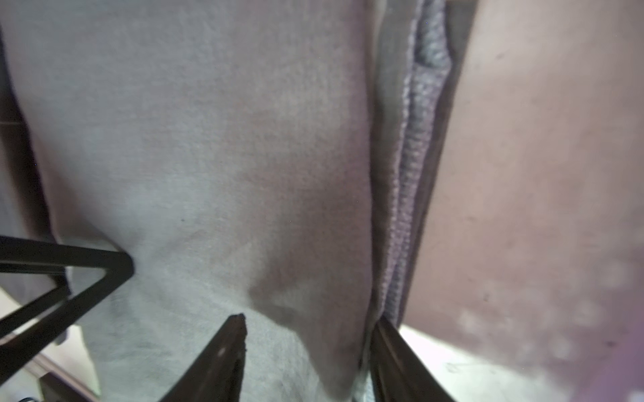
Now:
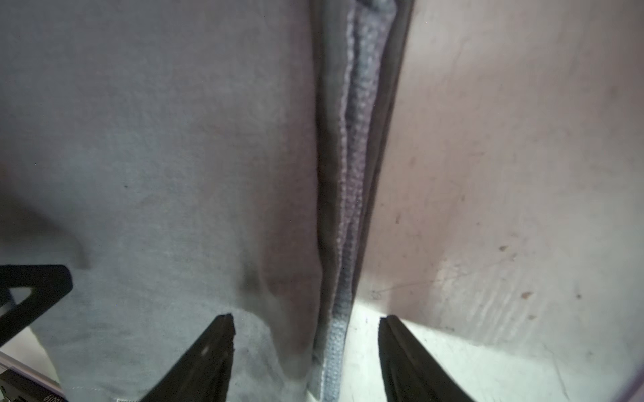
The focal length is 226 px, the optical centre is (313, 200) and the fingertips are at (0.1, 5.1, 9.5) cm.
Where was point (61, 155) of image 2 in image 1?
[127, 195]
